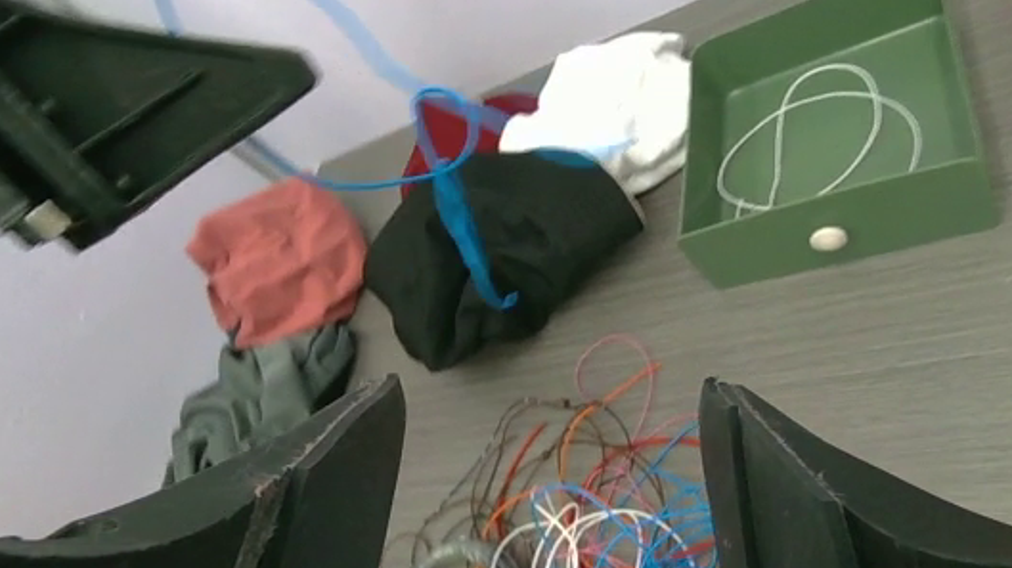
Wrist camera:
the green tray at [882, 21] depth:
54.7 cm
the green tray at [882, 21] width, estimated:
18.9 cm
